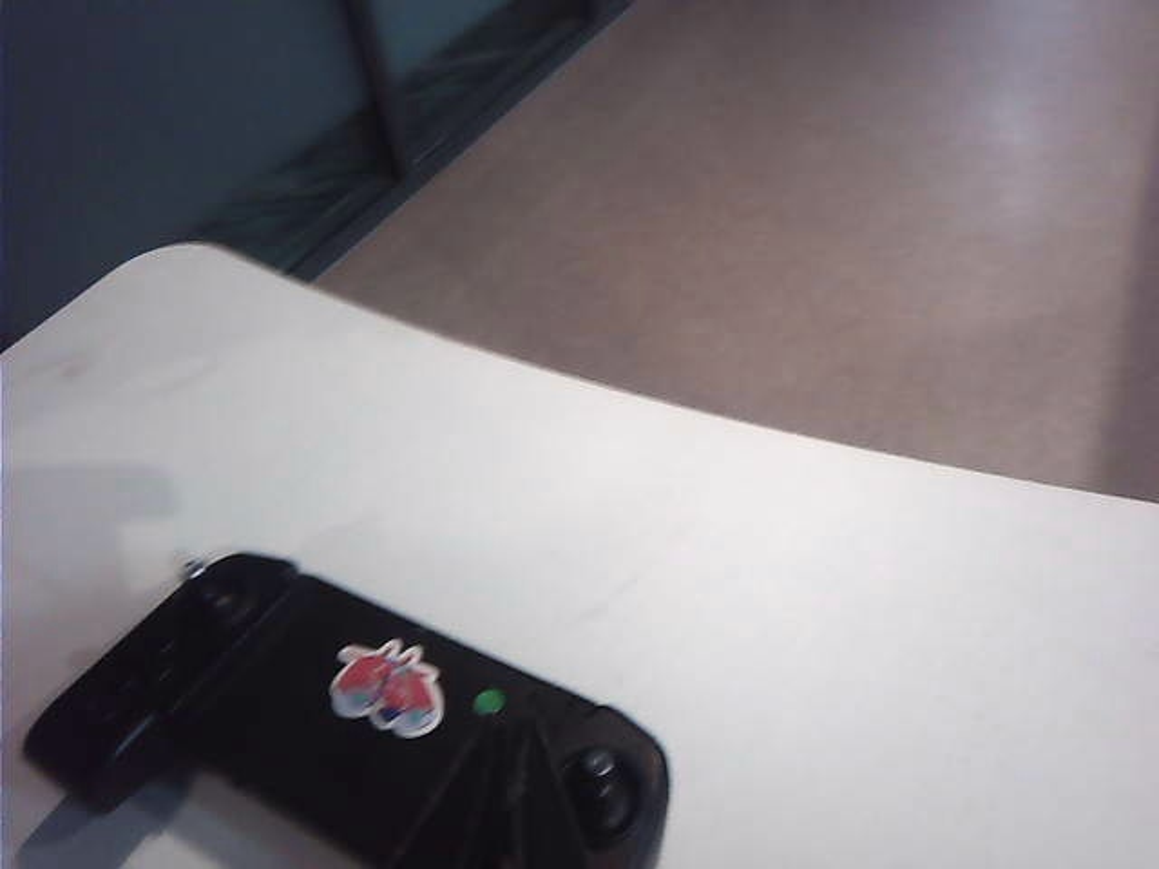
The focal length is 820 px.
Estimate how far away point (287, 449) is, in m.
0.429
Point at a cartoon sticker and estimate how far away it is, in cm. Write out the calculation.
Pixel: (388, 687)
Edges: (342, 669), (441, 702)
Apparent size = sqrt((441 - 342)^2 + (702 - 669)^2) = 104 px
Real size ≈ 4.2 cm
Distance = focal length * real size / apparent size = 820 * 4.2 / 104 = 33.1 cm
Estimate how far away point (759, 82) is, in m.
2.139
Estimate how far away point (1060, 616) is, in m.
0.328
